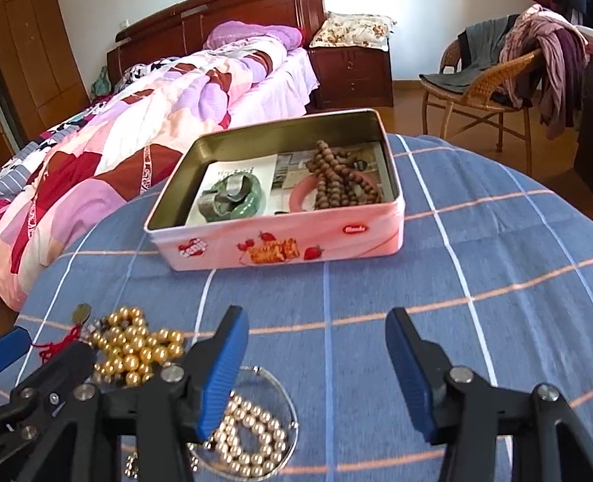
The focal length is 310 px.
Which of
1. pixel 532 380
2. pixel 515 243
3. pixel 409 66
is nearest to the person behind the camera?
pixel 532 380

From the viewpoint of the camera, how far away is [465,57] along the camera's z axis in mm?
1062

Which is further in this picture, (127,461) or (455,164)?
(455,164)

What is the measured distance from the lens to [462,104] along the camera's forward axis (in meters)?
0.875

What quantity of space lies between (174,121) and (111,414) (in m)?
0.811

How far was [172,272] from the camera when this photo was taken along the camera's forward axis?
249 mm

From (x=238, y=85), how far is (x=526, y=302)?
115.2 cm

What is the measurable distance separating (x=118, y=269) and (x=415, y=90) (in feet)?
7.836

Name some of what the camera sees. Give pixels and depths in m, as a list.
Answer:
- tabletop (500,295): 0.166 m
- pearls (250,438): 0.141 m

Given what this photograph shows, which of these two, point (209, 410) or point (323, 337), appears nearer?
point (209, 410)

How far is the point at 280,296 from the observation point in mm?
210

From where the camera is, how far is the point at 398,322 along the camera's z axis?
9.9 cm

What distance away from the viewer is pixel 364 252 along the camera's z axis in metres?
0.216

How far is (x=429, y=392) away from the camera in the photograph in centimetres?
6.6

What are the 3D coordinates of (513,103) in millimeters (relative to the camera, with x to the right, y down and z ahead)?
(740, -473, 810)

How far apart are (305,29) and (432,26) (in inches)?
36.34

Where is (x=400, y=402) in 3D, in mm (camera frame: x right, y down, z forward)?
(53, 84, 141)

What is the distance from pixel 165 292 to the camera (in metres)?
0.234
